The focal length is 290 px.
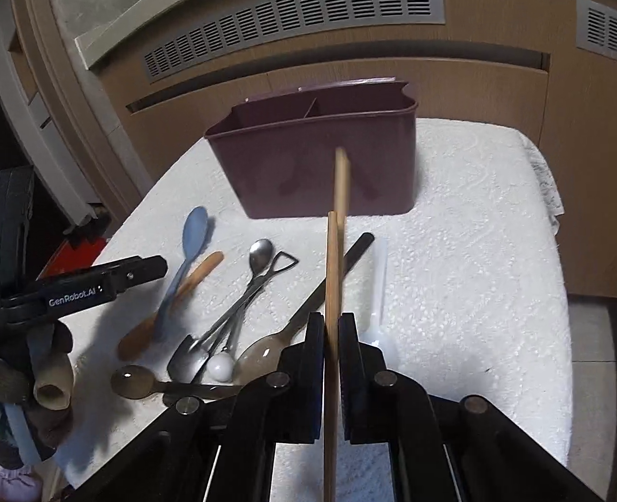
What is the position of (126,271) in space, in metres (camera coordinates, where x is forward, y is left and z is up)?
(0.190, 0.137, -0.016)

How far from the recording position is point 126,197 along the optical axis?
2.350ft

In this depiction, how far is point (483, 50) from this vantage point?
0.909 ft

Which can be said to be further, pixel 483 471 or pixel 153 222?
pixel 153 222

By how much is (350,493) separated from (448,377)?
9.7cm

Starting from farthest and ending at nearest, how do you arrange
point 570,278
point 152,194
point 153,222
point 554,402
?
point 570,278
point 152,194
point 153,222
point 554,402

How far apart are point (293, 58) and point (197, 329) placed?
417 millimetres

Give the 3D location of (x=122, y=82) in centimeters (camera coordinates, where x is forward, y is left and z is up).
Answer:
(53.3, 47.3, 40.7)

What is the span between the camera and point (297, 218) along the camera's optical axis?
0.298 metres

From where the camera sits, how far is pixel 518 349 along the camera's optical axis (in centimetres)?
15.6

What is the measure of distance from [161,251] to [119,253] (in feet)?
0.298

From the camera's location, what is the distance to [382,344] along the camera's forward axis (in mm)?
191

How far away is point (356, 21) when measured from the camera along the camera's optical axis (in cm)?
31.3

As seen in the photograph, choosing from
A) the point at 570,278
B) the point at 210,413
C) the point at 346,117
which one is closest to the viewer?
the point at 210,413

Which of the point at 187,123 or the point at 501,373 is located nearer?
the point at 501,373

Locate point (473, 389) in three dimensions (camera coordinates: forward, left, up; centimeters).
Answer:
(15.1, -10.3, -9.0)

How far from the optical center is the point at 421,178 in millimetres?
293

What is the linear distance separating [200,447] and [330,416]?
0.072 meters

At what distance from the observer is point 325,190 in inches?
10.33

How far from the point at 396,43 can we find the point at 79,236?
1.895 metres

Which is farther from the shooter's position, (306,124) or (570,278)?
(570,278)

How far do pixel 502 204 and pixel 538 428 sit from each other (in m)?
0.207

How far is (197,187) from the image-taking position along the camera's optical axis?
0.396 meters
